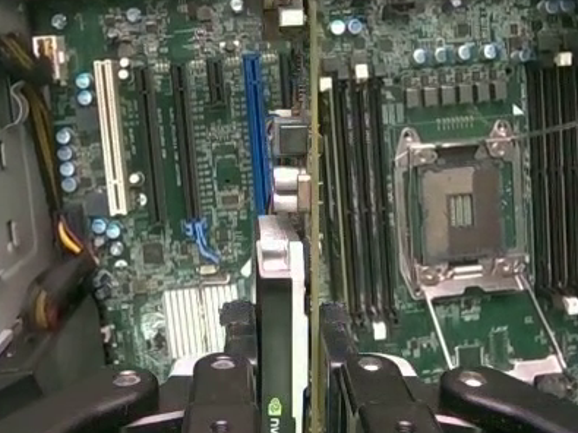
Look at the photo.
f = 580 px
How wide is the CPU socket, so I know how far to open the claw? around 7.8 cm
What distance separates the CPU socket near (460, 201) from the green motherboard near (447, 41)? around 9.4 cm
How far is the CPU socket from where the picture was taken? around 34.1 cm
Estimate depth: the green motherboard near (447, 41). around 33.3 cm
